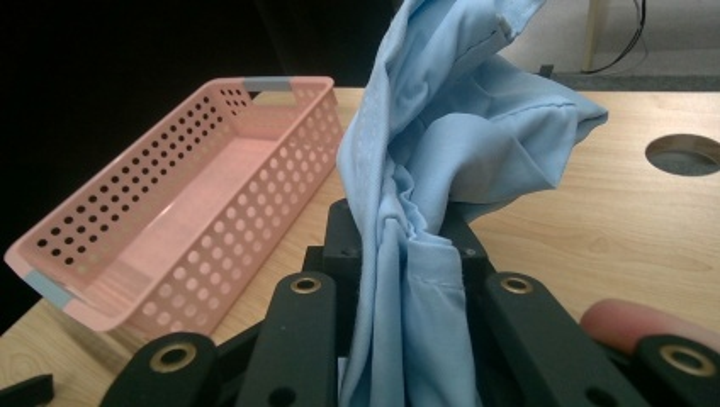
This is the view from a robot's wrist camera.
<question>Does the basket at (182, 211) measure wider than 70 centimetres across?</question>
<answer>nope</answer>
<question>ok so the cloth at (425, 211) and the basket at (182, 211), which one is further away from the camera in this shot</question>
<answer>the basket</answer>
